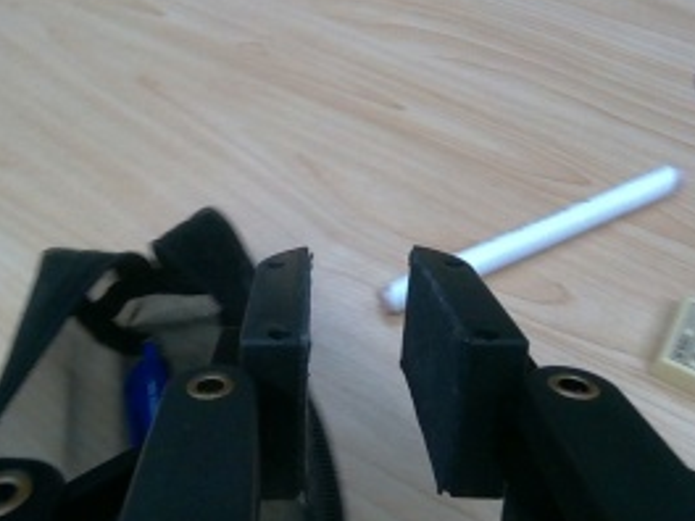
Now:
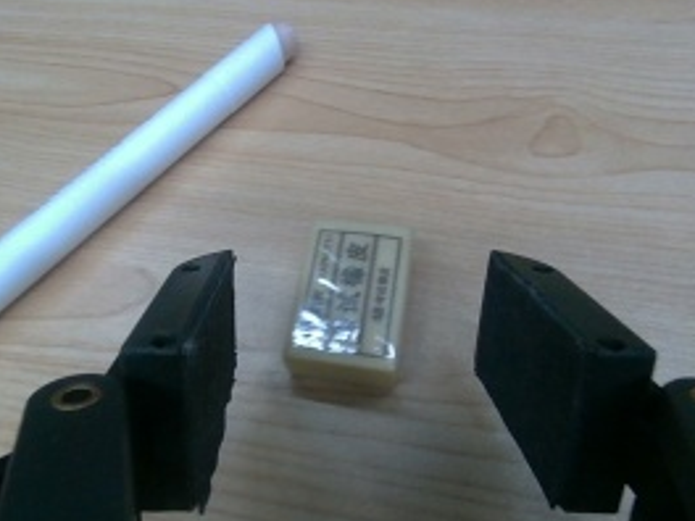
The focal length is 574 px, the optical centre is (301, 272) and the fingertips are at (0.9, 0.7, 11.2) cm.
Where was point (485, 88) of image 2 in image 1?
out of view
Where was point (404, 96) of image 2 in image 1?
out of view
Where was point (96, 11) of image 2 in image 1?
[534, 112]
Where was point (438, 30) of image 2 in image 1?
out of view
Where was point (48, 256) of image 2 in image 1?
[505, 260]
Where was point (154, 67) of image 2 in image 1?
[573, 163]
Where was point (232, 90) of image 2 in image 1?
[636, 200]
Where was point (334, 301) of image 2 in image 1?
out of view
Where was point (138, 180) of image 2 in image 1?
[563, 236]
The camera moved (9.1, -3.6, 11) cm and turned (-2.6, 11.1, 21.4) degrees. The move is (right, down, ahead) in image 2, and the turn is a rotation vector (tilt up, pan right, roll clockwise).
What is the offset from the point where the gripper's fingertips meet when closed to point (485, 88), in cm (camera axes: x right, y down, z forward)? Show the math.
In image 1: out of view, so can't triangulate
Depth by eye ≈ 15.4 cm
Right of the camera = (x − centre x) × depth ÷ focal length = (485 − 301) × 15.4 ÷ 574 = 4.9 cm
Down from the camera = (y − centre y) × depth ÷ focal length = (88 − 272) × 15.4 ÷ 574 = -4.9 cm
Offset = (right, down, depth) − fingertips = (4.9, -4.9, 15.4) − (0.9, 0.7, 11.2) = (4.0, -5.6, 4.2) cm
Between the fingers? no
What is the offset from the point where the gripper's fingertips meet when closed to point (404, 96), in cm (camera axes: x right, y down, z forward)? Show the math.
In image 1: out of view, so can't triangulate
Depth by eye ≈ 15.6 cm
Right of the camera = (x − centre x) × depth ÷ focal length = (404 − 301) × 15.6 ÷ 574 = 2.8 cm
Down from the camera = (y − centre y) × depth ÷ focal length = (96 − 272) × 15.6 ÷ 574 = -4.8 cm
Offset = (right, down, depth) − fingertips = (2.8, -4.8, 15.6) − (0.9, 0.7, 11.2) = (1.9, -5.5, 4.4) cm
Between the fingers? no
